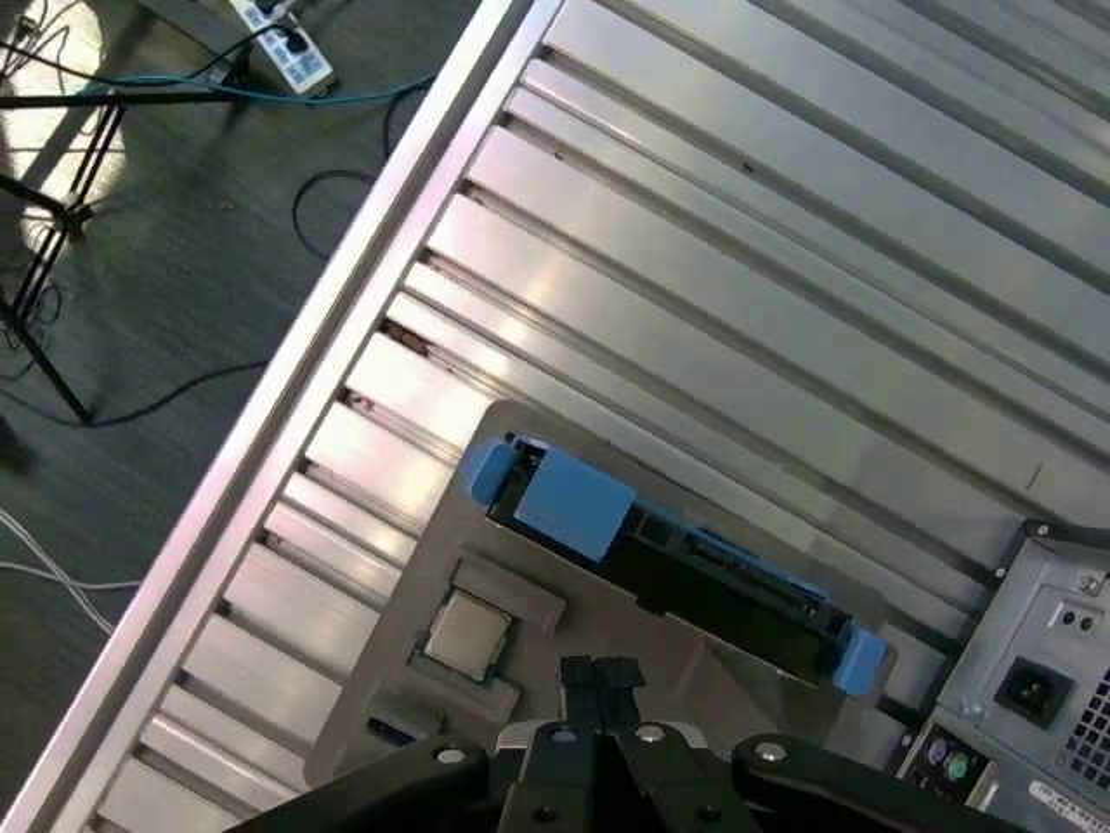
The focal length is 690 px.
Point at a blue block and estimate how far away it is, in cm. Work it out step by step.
Pixel: (573, 504)
Opposite edges: (530, 480), (617, 527)
Size in the image = sqrt((617 - 530)**2 + (527 - 480)**2) = 99 px
Actual size ~ 2.6 cm
Distance from the camera = focal length * actual size / size in the image = 690 * 2.6 / 99 = 18.1 cm
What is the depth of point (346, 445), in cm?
33.9
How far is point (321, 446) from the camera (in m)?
0.339
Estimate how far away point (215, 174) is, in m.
1.180
